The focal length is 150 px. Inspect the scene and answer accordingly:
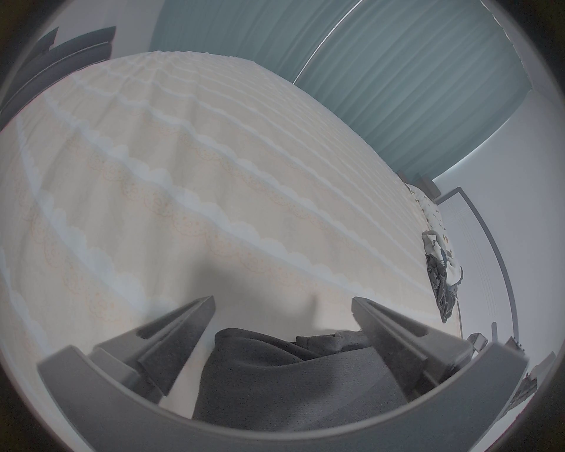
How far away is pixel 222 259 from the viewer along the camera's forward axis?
104 millimetres

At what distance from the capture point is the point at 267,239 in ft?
0.432

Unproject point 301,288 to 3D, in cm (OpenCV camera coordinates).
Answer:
(1.7, 5.5, 12.7)

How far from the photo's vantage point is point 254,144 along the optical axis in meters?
0.189

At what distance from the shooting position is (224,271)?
0.101 meters

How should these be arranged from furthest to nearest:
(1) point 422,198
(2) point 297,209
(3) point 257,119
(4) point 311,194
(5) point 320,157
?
(1) point 422,198 → (5) point 320,157 → (3) point 257,119 → (4) point 311,194 → (2) point 297,209

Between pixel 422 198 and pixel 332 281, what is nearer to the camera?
pixel 332 281

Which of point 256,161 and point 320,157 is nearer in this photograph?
point 256,161

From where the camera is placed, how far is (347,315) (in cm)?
13.8

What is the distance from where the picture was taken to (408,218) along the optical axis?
527 mm

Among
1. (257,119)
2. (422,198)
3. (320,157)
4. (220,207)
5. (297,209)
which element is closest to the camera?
(220,207)

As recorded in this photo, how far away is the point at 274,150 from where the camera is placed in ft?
0.678

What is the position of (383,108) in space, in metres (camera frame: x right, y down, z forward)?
(0.851, -0.981, 0.923)

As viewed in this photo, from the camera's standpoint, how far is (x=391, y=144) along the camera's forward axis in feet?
3.702

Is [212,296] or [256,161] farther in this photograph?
[256,161]

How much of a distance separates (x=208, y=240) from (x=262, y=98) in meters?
0.382

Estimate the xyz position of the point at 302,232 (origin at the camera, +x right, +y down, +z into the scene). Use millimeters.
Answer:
(21, 6, 159)

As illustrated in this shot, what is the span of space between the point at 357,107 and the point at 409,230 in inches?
45.33

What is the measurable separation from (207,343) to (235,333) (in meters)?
0.019

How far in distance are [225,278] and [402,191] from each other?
103.6 cm

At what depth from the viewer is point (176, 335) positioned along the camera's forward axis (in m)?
0.051

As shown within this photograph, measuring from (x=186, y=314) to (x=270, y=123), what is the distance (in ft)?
0.983

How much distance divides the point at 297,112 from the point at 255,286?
0.472 meters
